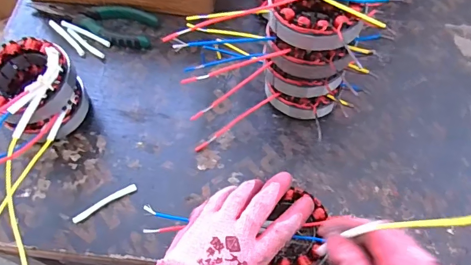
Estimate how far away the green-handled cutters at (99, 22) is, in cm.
48.8
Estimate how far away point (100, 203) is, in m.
0.40
